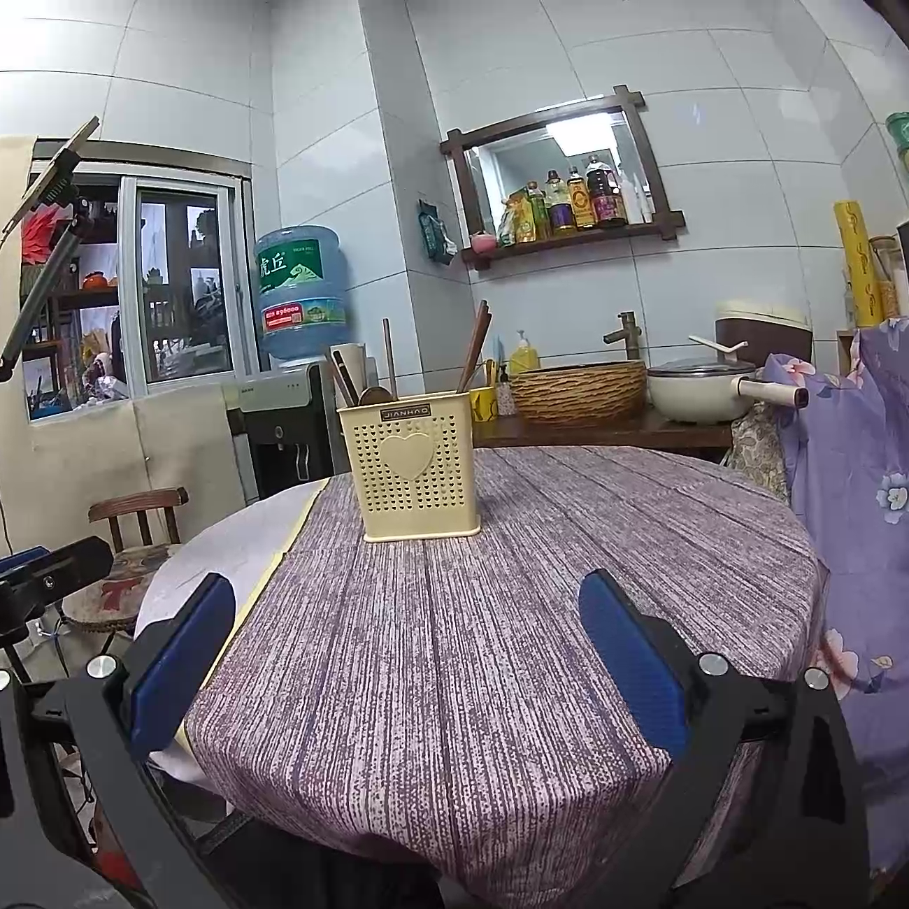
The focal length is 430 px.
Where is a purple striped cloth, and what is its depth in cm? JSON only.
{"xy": [421, 698], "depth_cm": 22.3}
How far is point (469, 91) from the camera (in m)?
1.22
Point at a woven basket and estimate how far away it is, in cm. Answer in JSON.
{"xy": [592, 392], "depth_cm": 92.6}
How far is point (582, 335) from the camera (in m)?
1.28
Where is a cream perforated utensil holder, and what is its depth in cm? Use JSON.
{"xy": [410, 449], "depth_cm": 45.3}
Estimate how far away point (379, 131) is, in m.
1.06
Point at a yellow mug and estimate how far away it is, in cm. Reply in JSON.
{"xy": [483, 399], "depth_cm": 134.9}
